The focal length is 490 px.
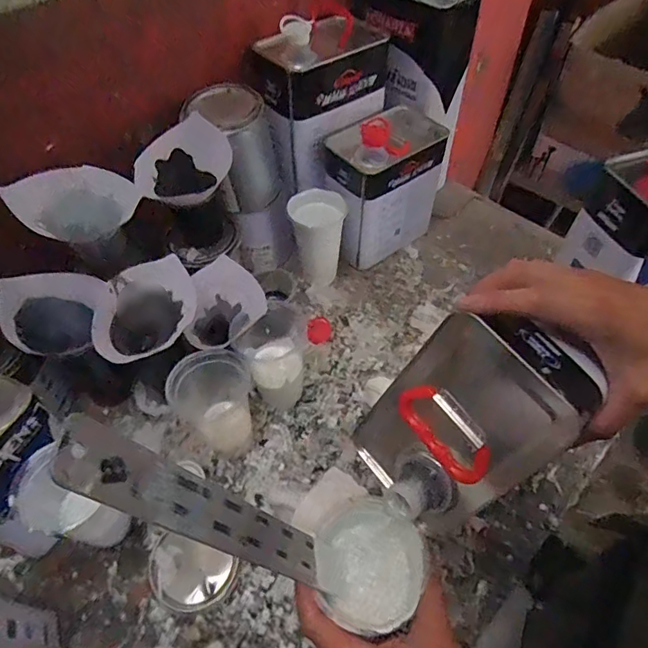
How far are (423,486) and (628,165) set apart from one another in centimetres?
44.8

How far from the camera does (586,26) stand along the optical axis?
908 millimetres

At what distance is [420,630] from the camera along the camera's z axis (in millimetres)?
321

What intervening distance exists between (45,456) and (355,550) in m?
0.312

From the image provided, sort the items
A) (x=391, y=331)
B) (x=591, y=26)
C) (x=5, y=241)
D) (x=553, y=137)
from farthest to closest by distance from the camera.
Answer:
1. (x=553, y=137)
2. (x=591, y=26)
3. (x=391, y=331)
4. (x=5, y=241)

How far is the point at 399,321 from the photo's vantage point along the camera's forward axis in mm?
735

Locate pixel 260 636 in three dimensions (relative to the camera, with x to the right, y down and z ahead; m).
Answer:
(-0.064, 0.312, 0.485)

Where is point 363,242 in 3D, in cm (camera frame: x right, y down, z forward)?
(6.2, -12.8, 76.8)

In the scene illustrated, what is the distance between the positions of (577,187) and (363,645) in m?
1.069

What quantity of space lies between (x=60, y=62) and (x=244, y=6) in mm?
246

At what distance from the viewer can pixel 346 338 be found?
28.09 inches

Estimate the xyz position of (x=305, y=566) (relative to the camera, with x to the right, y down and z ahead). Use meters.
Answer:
(-0.012, 0.161, 0.324)

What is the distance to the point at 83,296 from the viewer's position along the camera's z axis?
22.77 inches

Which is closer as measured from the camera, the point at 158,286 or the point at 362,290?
the point at 158,286

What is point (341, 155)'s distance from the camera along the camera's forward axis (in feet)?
2.246

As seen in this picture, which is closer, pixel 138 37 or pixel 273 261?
pixel 138 37

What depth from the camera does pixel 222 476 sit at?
0.585 metres

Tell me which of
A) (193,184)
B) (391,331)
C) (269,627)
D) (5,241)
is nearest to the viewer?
(269,627)

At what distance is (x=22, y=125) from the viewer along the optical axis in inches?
20.67

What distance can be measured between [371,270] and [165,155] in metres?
0.362

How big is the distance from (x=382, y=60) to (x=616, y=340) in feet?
1.963

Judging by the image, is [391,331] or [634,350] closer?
[634,350]

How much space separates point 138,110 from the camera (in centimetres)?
63.4
